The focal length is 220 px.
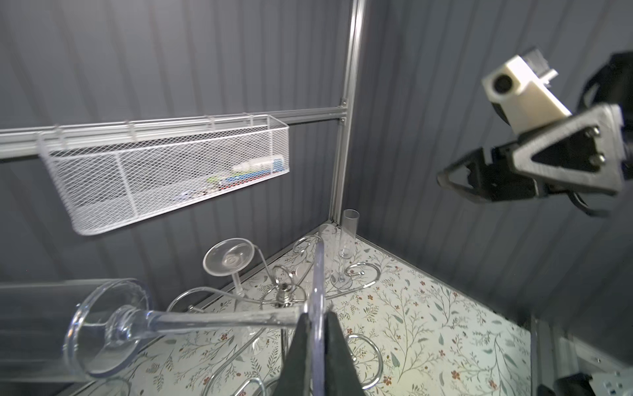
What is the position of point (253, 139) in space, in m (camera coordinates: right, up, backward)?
(-0.129, 0.113, -0.455)

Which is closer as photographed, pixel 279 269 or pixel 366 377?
pixel 366 377

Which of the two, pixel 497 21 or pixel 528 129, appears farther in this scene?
pixel 497 21

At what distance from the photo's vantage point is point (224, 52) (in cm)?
47.8

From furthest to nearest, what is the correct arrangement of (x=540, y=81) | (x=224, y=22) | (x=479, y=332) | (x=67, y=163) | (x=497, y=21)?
(x=479, y=332) → (x=497, y=21) → (x=224, y=22) → (x=67, y=163) → (x=540, y=81)

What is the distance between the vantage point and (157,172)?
35.1cm

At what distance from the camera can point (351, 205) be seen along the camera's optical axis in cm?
99.7

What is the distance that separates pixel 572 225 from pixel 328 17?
32.70 inches

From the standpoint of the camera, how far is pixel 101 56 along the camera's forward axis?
13.75 inches

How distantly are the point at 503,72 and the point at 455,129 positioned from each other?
0.47 metres

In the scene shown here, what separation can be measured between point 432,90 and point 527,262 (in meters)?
0.53

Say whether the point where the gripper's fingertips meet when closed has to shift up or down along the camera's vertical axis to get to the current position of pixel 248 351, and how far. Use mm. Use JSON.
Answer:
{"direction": "down", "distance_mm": 291}

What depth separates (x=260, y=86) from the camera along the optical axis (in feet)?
1.87

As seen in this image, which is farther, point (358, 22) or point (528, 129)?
point (358, 22)

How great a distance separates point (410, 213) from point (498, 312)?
394mm

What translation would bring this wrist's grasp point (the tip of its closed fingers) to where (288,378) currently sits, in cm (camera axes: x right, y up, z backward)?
(-0.7, 0.4, 3.3)

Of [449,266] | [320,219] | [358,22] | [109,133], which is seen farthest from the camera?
[320,219]

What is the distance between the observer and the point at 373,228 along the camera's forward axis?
955 mm

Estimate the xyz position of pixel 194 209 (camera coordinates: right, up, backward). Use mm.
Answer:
(-303, -26, -550)

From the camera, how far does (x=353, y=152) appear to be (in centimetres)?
90.4

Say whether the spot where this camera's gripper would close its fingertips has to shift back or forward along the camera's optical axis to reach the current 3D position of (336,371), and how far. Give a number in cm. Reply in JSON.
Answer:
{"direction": "back", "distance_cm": 3.1}

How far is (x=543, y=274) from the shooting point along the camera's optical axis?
61.1 cm

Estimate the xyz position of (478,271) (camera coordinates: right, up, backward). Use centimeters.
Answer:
(52.6, -22.3, -72.2)

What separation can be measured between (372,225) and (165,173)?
2.556 feet

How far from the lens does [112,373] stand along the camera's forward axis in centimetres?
10.2

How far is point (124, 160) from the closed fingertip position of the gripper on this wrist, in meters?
0.36

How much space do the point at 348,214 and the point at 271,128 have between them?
30.5 centimetres
